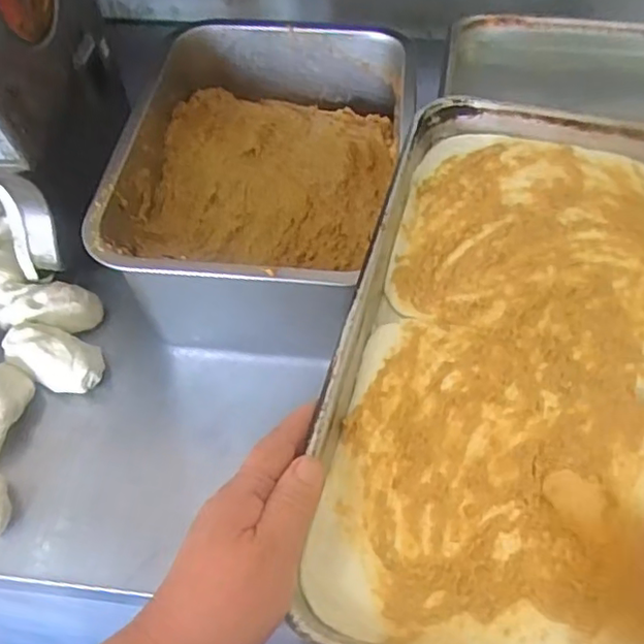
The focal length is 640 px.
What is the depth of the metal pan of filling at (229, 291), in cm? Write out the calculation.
Edges: (255, 21), (255, 354)
True size ~ 33.6 cm
Size in the image = 354 - 21 = 333 px
Depth = focal length * true size / size in the image = 640 * 33.6 / 333 = 64.6 cm
